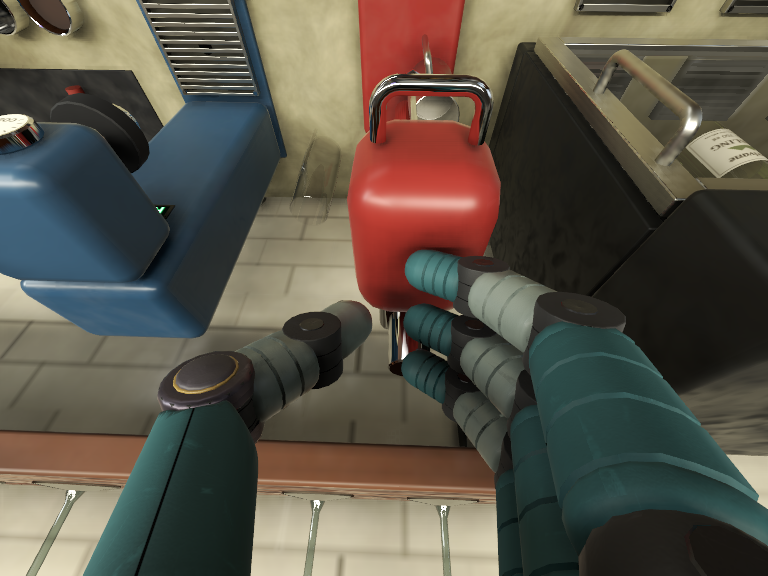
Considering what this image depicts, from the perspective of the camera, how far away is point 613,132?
0.292 m

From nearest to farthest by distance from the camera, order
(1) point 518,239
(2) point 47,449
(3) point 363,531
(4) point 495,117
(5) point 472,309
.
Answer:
(5) point 472,309, (2) point 47,449, (3) point 363,531, (1) point 518,239, (4) point 495,117

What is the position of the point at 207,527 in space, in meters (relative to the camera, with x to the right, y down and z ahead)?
(-0.044, 0.060, 0.076)

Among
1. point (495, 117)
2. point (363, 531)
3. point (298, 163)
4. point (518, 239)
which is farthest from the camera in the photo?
point (298, 163)

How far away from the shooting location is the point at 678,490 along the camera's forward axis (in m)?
0.049

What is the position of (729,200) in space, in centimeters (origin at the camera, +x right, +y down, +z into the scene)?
(21.9, -5.5, 19.3)

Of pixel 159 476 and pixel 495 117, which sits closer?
pixel 159 476

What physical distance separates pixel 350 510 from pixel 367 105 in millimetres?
646

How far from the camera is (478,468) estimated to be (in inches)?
8.92

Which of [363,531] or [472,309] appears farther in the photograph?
[363,531]

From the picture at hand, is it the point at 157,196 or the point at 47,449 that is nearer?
the point at 47,449

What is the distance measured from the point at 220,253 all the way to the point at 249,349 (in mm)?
342

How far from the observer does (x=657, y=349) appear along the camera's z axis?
0.743 feet

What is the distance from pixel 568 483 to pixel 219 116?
667 mm

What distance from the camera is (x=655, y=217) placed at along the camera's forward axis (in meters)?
0.243

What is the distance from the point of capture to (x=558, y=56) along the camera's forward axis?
403 millimetres

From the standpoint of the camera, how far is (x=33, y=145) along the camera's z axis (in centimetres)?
23.0

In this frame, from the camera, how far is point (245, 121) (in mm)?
525

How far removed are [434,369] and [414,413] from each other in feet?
0.983

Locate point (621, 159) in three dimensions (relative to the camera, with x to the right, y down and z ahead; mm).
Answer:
(219, -118, 281)

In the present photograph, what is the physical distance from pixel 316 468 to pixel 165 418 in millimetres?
153

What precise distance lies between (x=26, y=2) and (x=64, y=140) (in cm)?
49.6

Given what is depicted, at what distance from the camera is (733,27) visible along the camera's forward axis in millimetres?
480
